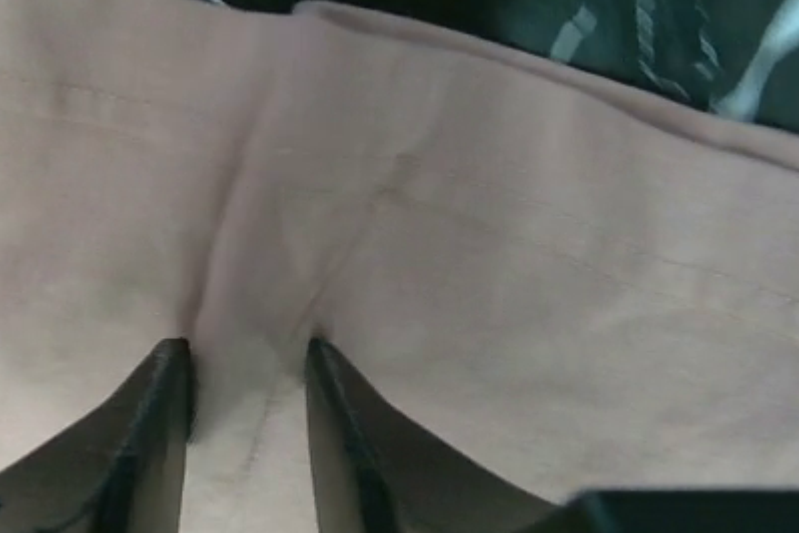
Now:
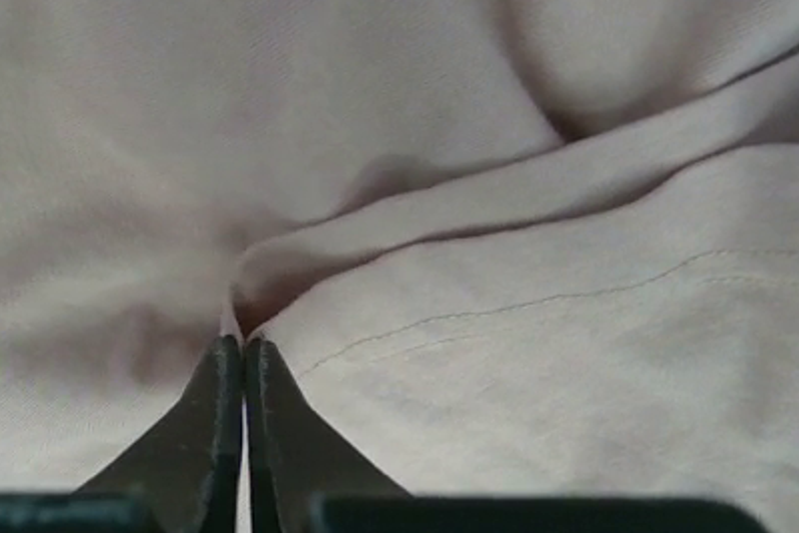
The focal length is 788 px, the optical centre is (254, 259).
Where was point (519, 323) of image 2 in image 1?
out of view
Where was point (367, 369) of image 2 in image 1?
out of view
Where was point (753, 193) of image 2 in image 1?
out of view
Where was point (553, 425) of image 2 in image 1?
out of view
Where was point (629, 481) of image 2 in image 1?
out of view
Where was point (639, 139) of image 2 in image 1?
out of view
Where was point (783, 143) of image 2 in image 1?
out of view
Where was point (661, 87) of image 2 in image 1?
out of view
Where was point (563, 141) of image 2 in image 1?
out of view
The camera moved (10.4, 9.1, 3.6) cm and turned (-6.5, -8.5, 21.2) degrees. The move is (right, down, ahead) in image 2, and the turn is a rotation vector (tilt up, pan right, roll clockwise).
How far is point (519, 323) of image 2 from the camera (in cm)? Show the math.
In image 1: out of view, so can't triangulate
Depth by eye: about 16.0 cm
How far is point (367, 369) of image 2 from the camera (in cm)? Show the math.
In image 1: out of view, so can't triangulate
Depth by eye: about 17.0 cm
